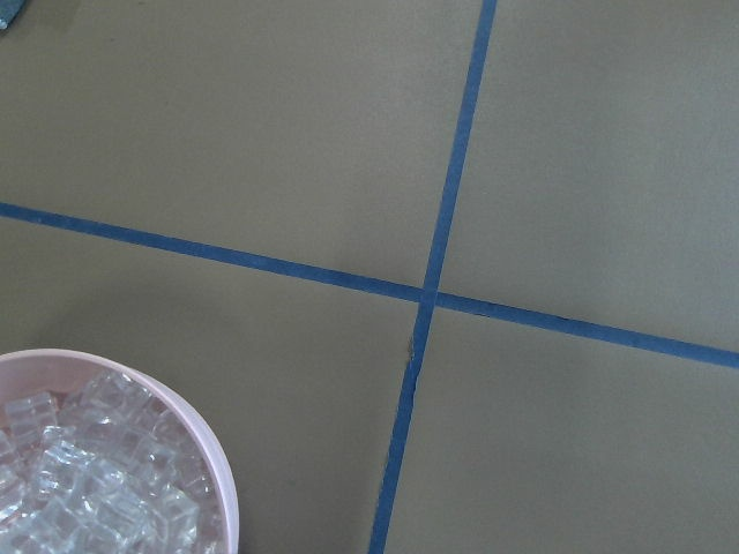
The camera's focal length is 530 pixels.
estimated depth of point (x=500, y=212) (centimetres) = 36.9
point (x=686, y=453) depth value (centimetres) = 33.8
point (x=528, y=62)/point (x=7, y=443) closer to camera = point (x=7, y=443)
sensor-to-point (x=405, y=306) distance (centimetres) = 36.4
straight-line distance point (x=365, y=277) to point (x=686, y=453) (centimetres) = 23.5
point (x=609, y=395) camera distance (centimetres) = 34.7
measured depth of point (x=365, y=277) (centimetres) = 36.9
